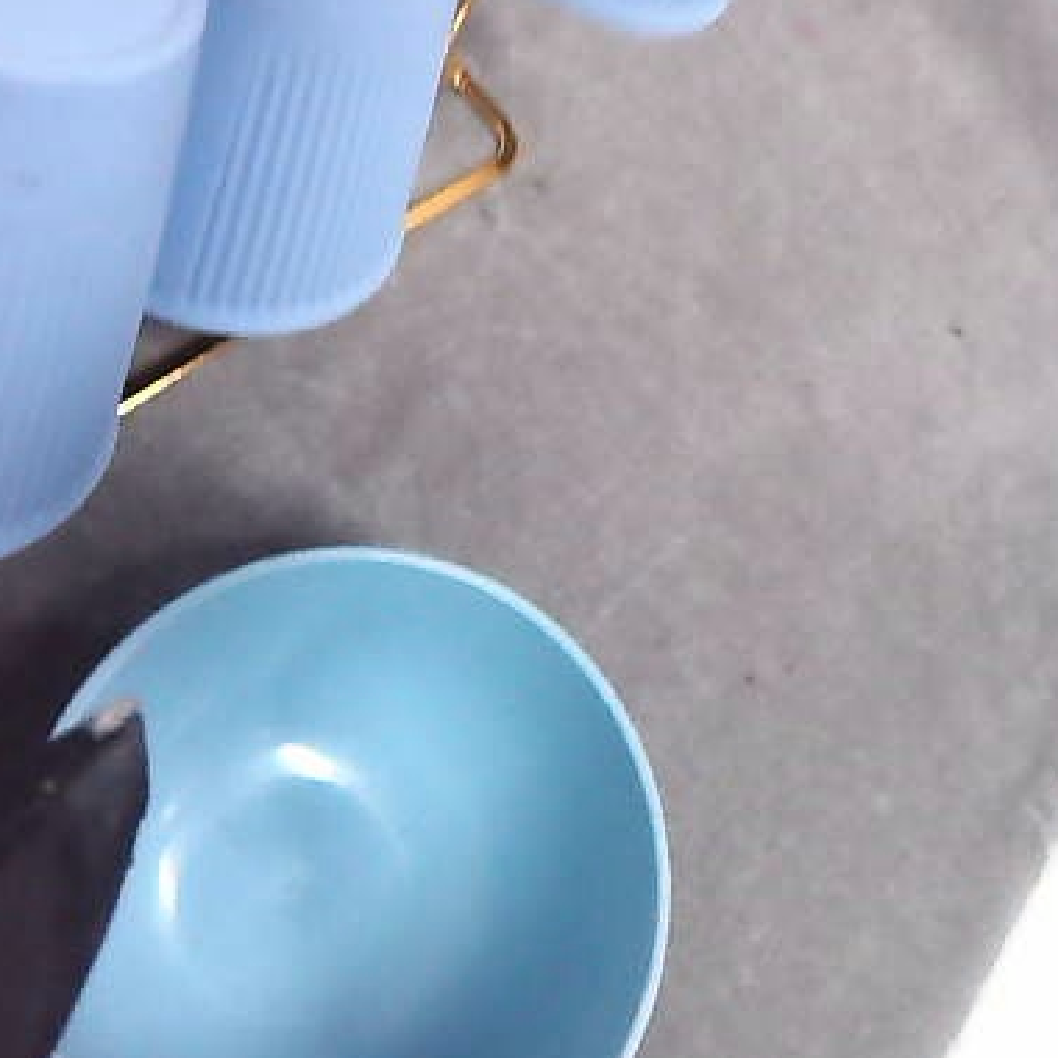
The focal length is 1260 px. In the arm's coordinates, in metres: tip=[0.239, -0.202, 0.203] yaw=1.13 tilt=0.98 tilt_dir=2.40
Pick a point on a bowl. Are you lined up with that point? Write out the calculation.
Bowl: at (396, 892)
Spot straight below the gripper: (282, 993)
Offset right in the image ≈ 0.020 m
Offset up in the image ≈ 0.021 m
Image right, in the arm's axes = (cos(yaw), sin(yaw)) = (cos(1.13), sin(1.13)) = (0.427, 0.904)
Image up, in the arm's axes = (-sin(yaw), cos(yaw)) = (-0.904, 0.427)
Move = offset right · image right + offset up · image up = 0.020 · (0.427, 0.904) + 0.021 · (-0.904, 0.427) = (-0.010, 0.027) m
Goal = tip + move = (0.239, -0.202) + (-0.010, 0.027) = (0.229, -0.175) m
Length of the move = √((-0.010)² + 0.027²) = 0.029 m
Lined up (within 0.02 m)? 0.029 ≥ 0.02, so no
